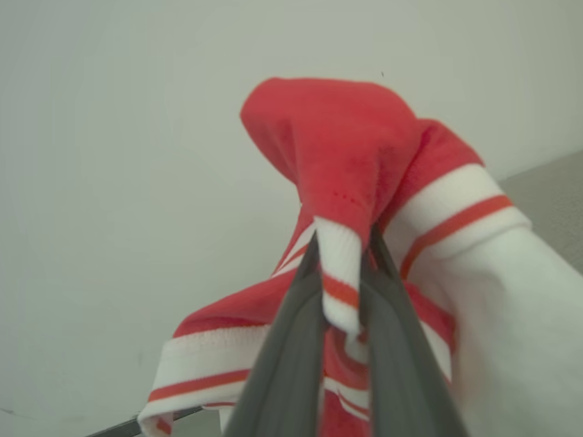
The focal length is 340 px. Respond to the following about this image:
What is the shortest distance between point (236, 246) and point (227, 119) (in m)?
0.214

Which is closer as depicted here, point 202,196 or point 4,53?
point 4,53

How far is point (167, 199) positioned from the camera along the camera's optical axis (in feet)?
1.856

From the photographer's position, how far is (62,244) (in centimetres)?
55.7

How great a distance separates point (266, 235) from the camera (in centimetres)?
60.9

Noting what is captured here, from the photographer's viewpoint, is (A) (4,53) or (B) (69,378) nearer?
(A) (4,53)

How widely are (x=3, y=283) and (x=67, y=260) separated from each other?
0.086m

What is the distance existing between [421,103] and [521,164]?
25.3 cm

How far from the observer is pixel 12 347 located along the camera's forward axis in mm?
527

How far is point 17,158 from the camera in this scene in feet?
1.593

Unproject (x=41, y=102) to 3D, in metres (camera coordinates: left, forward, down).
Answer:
(0.314, 0.455, -0.146)

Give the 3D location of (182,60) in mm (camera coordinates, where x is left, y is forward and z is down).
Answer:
(141, 459, -205)

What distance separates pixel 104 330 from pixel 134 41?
1.389ft

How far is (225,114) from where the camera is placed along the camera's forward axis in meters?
0.514

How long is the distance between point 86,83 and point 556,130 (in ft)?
2.527

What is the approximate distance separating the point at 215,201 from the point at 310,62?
0.864ft

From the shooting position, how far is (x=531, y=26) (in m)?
0.501

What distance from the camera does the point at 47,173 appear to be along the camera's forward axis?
509 mm

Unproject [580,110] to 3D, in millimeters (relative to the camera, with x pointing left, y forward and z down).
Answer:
(-540, 578, -202)

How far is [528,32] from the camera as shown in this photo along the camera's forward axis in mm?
504

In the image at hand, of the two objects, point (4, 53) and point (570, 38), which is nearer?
point (4, 53)
